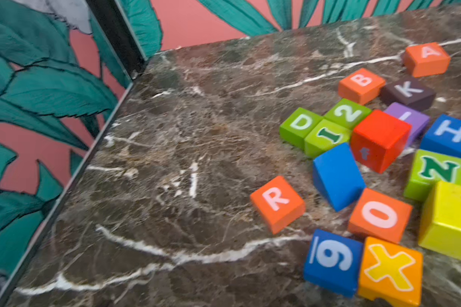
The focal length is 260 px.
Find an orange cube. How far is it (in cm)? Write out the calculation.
Location: (277, 200)
Edges: (265, 184), (291, 222)
Size in pixels = √((291 - 265)² + (222 - 184)²) = 46 px
True size ≈ 3.2 cm
Depth = focal length · true size / size in pixels = 260 · 3.2 / 46 = 18.1 cm
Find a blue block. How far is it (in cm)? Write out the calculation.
Location: (332, 264)
Edges: (327, 288), (342, 237)
Size in pixels = √((342 - 327)² + (288 - 237)²) = 53 px
True size ≈ 3.0 cm
Depth = focal length · true size / size in pixels = 260 · 3.0 / 53 = 14.7 cm
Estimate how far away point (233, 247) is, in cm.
18.8
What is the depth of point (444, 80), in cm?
24.5
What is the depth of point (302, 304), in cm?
15.6
